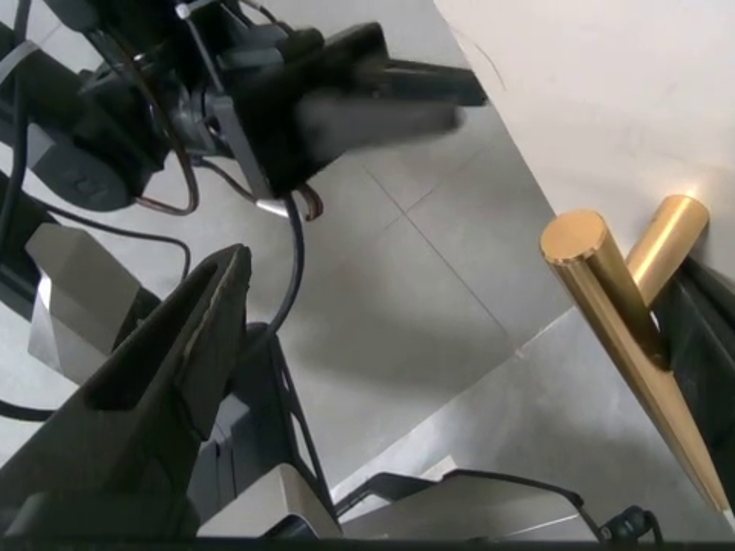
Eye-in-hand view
### Tell me the distance from the viewpoint to the spot at 496,453. Answer in cm.
Approx. 86.8 cm.

### Next, the distance between the spot at 371,244 and the spot at 329,296. Answer in cm.
Approx. 10.7 cm.

### Measure the spot at 496,453 to the spot at 415,25, straight line. Answer in cm.
Approx. 69.3 cm.

### What's the range from the camera to the spot at 504,176? Answer in cm.
Approx. 63.8 cm.

### I need the actual distance from the spot at 323,288 to the spot at 504,176, not the on-screen one. Answer in cm.
Approx. 28.9 cm.

